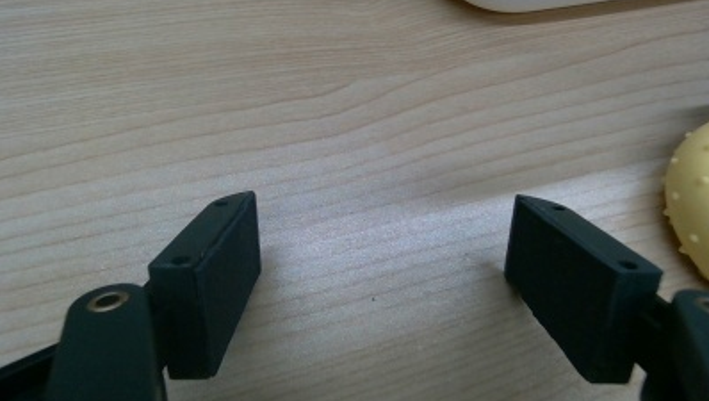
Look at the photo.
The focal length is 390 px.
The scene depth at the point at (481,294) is 10.4 cm.
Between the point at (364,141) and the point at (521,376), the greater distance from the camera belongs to the point at (364,141).
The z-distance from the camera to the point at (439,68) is 14.5 cm.
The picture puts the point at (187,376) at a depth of 6.8 cm.
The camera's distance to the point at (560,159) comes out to 12.6 cm.
